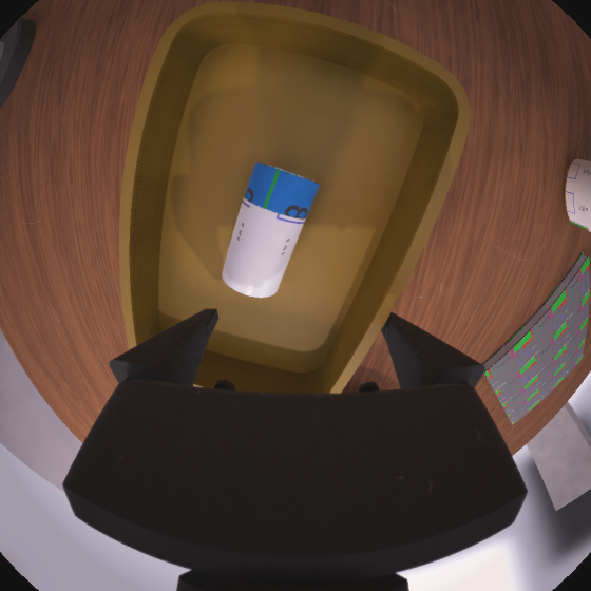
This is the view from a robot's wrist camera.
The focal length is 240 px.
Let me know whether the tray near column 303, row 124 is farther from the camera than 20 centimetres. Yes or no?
No.
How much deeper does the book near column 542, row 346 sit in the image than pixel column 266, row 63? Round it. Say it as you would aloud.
Seven centimetres.
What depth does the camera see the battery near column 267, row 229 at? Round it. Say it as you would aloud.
Eight centimetres.
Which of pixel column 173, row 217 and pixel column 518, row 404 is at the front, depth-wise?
Pixel column 173, row 217.
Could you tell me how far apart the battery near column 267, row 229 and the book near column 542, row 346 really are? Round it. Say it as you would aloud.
Twenty-seven centimetres.
